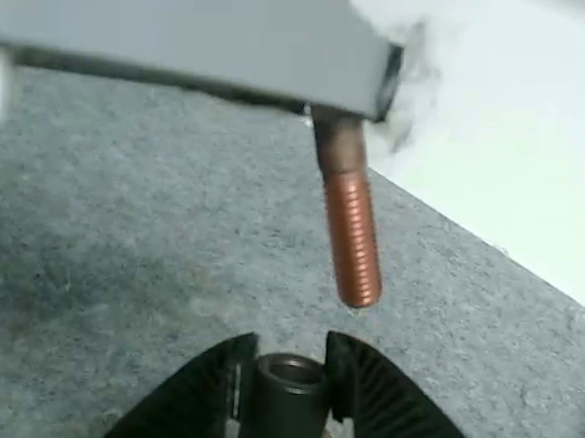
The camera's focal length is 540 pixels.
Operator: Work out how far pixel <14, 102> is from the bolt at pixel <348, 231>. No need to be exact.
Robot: Looks like 45 cm.
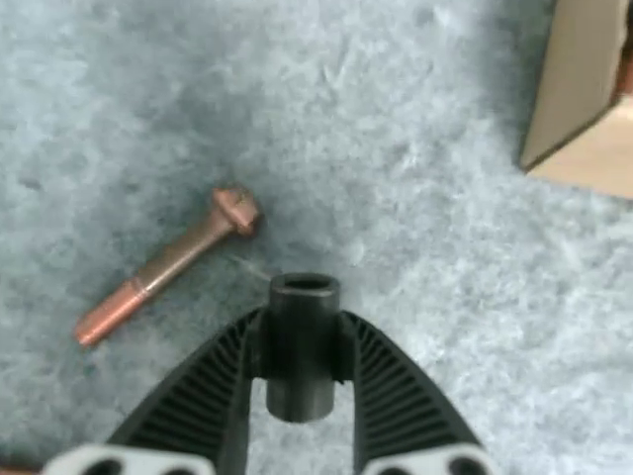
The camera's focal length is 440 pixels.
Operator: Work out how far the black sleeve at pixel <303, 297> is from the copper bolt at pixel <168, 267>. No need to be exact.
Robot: Looks like 6 cm.
